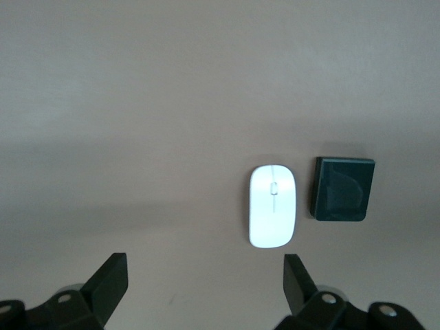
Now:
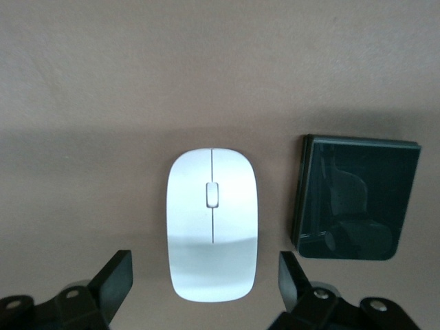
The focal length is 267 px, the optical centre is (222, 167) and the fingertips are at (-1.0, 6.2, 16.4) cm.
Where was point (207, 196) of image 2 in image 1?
[271, 189]
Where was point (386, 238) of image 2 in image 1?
[360, 210]
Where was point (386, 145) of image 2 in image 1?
[358, 162]
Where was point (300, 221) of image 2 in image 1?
[316, 202]
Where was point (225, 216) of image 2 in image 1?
[280, 199]
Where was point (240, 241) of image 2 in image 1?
[287, 212]
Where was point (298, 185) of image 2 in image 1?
[314, 183]
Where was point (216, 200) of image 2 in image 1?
[276, 191]
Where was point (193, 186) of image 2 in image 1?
[264, 184]
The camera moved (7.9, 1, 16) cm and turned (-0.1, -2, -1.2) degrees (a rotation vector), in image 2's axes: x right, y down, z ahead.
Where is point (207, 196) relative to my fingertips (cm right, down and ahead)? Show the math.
Match in image 1: (271, 189)
Lens distortion: small
With the camera's turn undone = (271, 189) rotated by (0.1, 2, 1.2) degrees = (280, 190)
Parallax in x = 280 − 207 = 73 px
Pixels from centre = 280 − 222 = 58 px
Depth = (focal length × move right − pixels from centre × move ahead) / parallax = (267 × 7.9 − 58 × 16) / 73 = (2109.3 − 928) / 73 = 1181.3 / 73 = 16.2 cm
Right of the camera = (x − centre x) × depth / focal length = (207 − 222) × 16.2 / 267 = -0.9 cm
Down from the camera = (y − centre y) × depth / focal length = (196 − 167) × 16.2 / 267 = 1.8 cm
Offset = (right, down, depth) − fingertips = (-0.9, 1.8, 16.2) − (-1.0, 6.2, 16.4) = (0.1, -4.4, -0.2) cm
Between the fingers? no
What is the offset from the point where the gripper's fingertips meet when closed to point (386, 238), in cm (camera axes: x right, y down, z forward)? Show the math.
Match in image 1: (360, 210)
Lens distortion: small
With the camera's turn undone = (360, 210) rotated by (0.1, 2, 1.2) degrees = (371, 213)
Parallax in y = 213 − 238 = -25 px
Pixels from centre = 213 − 167 = 46 px
Depth = (focal length × move down − pixels from centre × move ahead) / parallax = (267 × 1 − 46 × 16) / (-25) = (267 − 736) / (-25) = -469 / (-25) = 18.8 cm
Right of the camera ≈ 11.7 cm
Down from the camera ≈ 5.1 cm
Offset = (right, down, depth) − fingertips = (11.7, 5.1, 18.8) − (-1.0, 6.2, 16.4) = (12.7, -1.1, 2.4) cm
Between the fingers? no
